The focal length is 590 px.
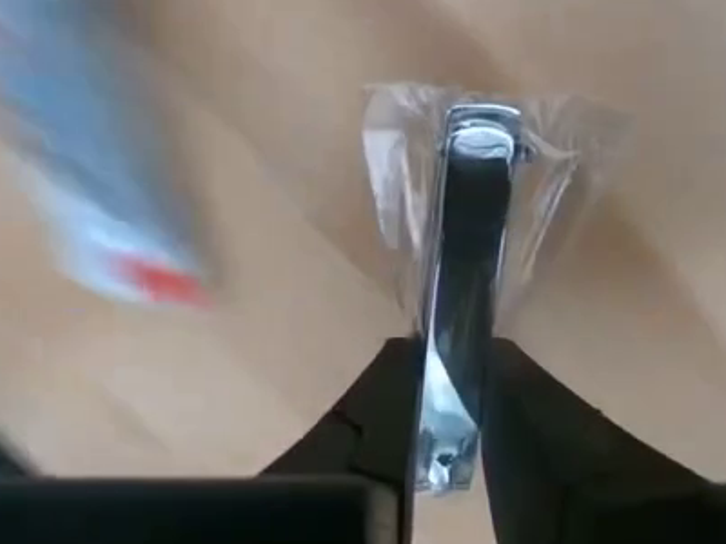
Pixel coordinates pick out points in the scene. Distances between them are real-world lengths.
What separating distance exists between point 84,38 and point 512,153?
9.6 cm

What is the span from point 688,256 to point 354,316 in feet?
0.233

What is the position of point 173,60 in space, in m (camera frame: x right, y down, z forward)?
(-0.040, -0.045, 0.126)

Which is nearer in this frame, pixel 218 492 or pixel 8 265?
pixel 218 492

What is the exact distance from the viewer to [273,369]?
153mm

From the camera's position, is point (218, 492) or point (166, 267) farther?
point (166, 267)

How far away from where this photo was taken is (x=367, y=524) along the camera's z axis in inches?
1.61

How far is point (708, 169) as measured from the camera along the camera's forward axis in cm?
9.8

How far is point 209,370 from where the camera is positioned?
0.162m

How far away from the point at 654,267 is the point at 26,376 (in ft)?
0.604

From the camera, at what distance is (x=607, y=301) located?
11.5 cm

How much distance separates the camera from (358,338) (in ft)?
0.458

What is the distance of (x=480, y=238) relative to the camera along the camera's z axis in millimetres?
104

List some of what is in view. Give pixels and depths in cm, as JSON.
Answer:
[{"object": "wrapped metal nail clipper", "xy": [460, 278], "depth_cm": 10.6}]

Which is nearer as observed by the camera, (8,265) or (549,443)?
(549,443)

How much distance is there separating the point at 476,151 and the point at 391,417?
51 mm

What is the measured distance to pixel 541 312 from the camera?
120 mm

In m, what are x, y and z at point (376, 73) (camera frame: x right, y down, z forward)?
(0.003, -0.038, 0.112)
